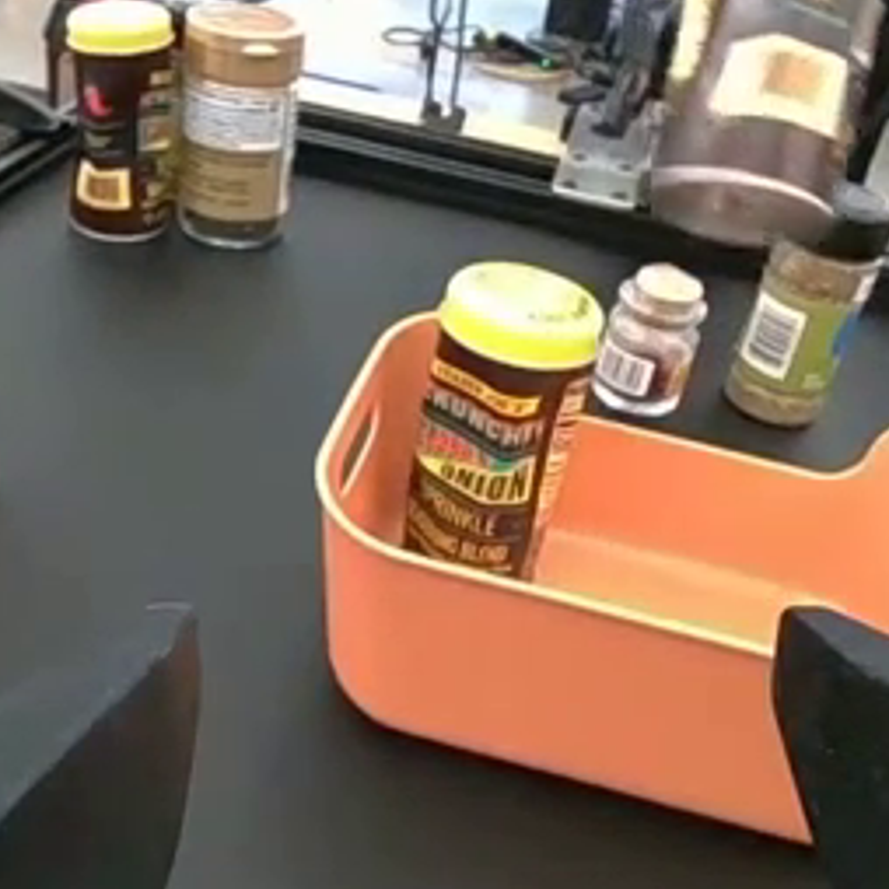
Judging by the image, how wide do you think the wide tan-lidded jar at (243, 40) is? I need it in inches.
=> ~2.2 inches.
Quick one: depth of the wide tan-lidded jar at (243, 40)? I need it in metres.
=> ~0.543 metres.
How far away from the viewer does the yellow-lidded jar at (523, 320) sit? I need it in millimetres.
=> ~334 millimetres.
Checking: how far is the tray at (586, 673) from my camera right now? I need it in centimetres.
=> ~29.6 centimetres.
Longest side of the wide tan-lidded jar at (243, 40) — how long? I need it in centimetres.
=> ~11.8 centimetres.
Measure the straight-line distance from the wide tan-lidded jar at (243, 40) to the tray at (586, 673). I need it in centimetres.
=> ~37.8 centimetres.
